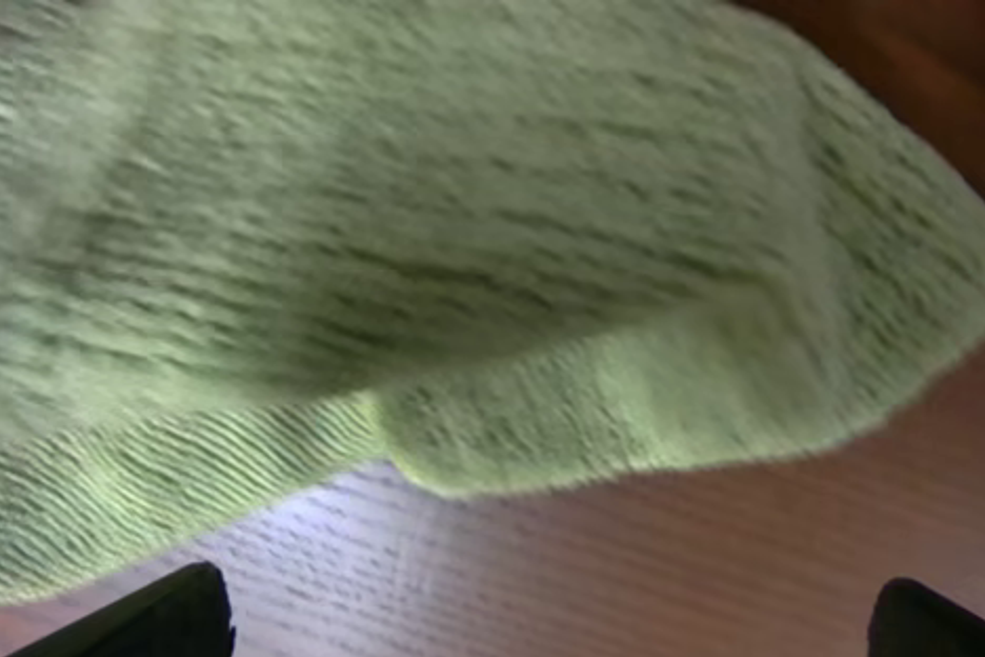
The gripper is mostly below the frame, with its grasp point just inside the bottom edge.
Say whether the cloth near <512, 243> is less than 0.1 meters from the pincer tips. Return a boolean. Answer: true
